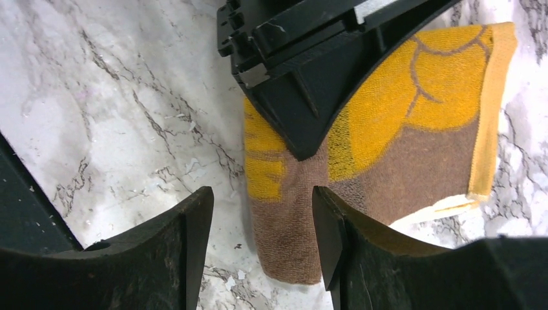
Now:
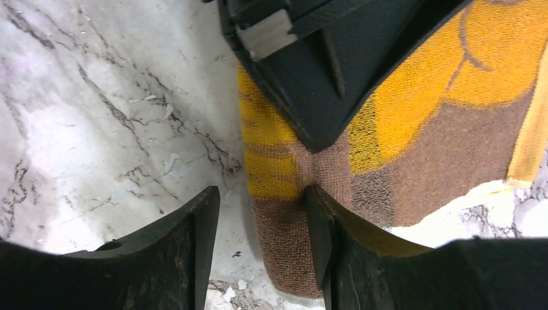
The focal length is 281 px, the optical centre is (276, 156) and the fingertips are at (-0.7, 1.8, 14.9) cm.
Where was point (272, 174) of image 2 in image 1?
[266, 177]
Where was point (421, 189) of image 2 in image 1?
[390, 196]
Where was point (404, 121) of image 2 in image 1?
[373, 140]
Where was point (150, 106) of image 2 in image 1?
[179, 121]
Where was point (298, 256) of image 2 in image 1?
[280, 247]
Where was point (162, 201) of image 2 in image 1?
[181, 195]
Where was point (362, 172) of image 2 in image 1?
[340, 179]
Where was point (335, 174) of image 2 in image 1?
[315, 178]
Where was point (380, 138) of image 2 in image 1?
[354, 152]
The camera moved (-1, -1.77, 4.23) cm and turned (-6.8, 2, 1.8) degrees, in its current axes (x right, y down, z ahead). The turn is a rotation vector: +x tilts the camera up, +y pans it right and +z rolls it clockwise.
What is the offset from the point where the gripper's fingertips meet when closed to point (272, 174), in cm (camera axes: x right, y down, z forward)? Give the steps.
Match in image 1: (266, 177)
Lens distortion: small
Without the rotation = (266, 177) rotated by (6.8, -2, -1.8) degrees = (256, 144)
Parallax in y = 144 - 174 = -30 px
Pixels from centre = 144 - 156 = -12 px
Depth = (focal length * move down - pixels from centre * move ahead) / parallax = (281 * (-1.77) - (-12) * 4.23) / (-30) = (-497.37 - (-50.76)) / (-30) = -446.61 / (-30) = 14.9 cm
Right of the camera = (x - centre x) * depth / focal length = (272 - 276) * 14.9 / 281 = -0.2 cm
Down from the camera = (y - centre y) * depth / focal length = (174 - 156) * 14.9 / 281 = 1.0 cm
From the fingertips = (right, down, depth) - fingertips = (-0.2, 1.0, 14.9) - (-0.7, 1.8, 14.9) = (0.5, -0.8, 0.0) cm
Between the fingers? maybe
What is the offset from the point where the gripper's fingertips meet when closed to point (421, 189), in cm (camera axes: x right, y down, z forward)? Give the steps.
Match in image 1: (390, 196)
Lens distortion: small
Without the rotation = (390, 196) rotated by (6.8, -2, -1.8) degrees = (378, 159)
Parallax in x = 378 - 421 = -43 px
Pixels from centre = 378 - 276 = 102 px
Depth = (focal length * move right - pixels from centre * move ahead) / parallax = (281 * (-1) - 102 * 4.23) / (-43) = (-281 - 431.46) / (-43) = -712.46 / (-43) = 16.6 cm
Right of the camera = (x - centre x) * depth / focal length = (421 - 276) * 16.6 / 281 = 8.6 cm
Down from the camera = (y - centre y) * depth / focal length = (189 - 156) * 16.6 / 281 = 1.9 cm
From the fingertips = (right, down, depth) - fingertips = (8.6, 1.9, 16.6) - (-0.7, 1.8, 14.9) = (9.3, 0.1, 1.7) cm
Between the fingers? no
